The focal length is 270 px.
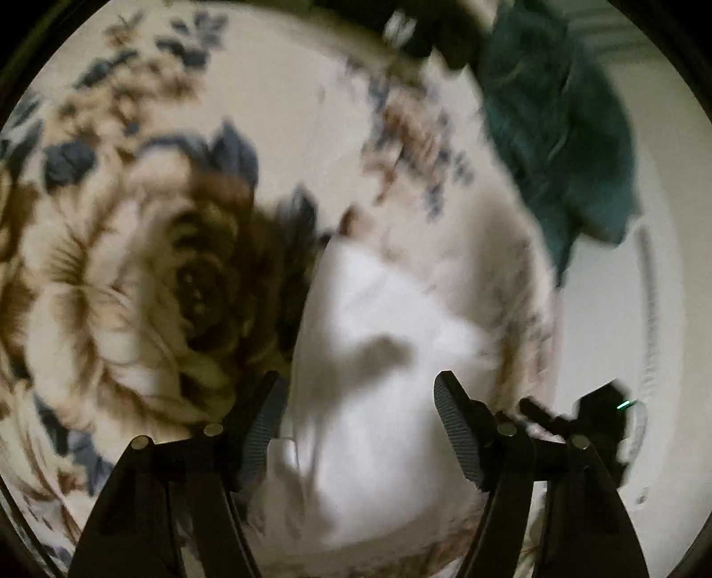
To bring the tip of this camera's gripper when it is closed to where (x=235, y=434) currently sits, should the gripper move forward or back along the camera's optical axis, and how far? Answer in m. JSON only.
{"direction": "back", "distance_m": 0.060}

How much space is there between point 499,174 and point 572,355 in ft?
1.742

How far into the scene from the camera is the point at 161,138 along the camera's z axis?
0.117 metres

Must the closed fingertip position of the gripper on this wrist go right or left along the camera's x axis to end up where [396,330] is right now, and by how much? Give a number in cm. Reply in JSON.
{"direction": "right", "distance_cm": 3.5}

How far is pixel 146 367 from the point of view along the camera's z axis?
0.113 meters

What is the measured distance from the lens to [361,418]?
20.6 cm

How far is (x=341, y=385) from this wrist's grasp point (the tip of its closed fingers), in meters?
0.073

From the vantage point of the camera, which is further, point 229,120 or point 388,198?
point 388,198

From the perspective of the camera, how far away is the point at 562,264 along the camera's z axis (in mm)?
572

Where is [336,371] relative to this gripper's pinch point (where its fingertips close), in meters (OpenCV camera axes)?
(-0.014, 0.018, 0.065)

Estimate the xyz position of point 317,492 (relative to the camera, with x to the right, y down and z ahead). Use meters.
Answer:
(-0.030, 0.149, 0.171)

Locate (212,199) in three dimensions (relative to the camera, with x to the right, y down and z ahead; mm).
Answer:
(-88, -61, 142)

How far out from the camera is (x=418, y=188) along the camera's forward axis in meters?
0.263

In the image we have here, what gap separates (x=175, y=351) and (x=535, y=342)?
58.8cm

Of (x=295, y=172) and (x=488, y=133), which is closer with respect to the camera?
(x=295, y=172)

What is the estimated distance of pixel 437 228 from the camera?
0.280 meters

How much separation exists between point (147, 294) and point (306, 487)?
0.169m

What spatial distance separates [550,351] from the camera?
568 millimetres

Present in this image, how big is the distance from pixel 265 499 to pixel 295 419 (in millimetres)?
68

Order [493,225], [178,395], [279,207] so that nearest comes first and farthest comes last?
1. [178,395]
2. [279,207]
3. [493,225]

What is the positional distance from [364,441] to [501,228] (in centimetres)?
36.5

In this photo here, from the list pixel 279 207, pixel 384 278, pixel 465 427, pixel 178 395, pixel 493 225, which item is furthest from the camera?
pixel 493 225

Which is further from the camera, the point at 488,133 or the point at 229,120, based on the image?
the point at 488,133

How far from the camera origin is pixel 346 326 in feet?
0.666

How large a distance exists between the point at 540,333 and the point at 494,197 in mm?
320

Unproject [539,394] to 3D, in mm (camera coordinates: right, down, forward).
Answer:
(442, 230, 523)

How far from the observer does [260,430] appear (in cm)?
8.1
